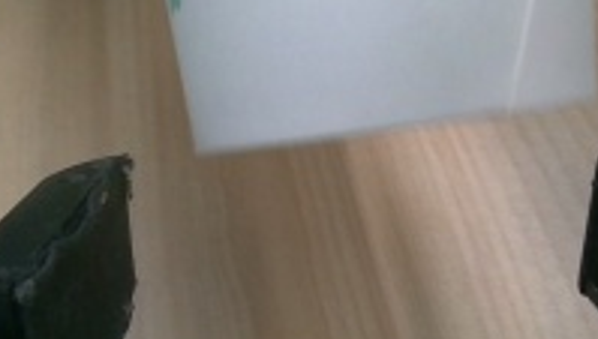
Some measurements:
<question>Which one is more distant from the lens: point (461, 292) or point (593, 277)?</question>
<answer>point (461, 292)</answer>
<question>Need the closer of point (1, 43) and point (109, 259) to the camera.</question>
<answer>point (109, 259)</answer>
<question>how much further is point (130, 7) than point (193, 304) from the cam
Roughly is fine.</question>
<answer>~68 millimeters</answer>
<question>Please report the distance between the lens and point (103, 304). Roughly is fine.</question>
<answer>~87 millimeters</answer>
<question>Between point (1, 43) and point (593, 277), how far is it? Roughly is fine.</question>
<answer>~237 millimeters</answer>
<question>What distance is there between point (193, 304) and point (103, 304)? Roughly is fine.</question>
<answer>~102 millimeters</answer>
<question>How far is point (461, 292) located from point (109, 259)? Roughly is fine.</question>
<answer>~113 millimeters</answer>
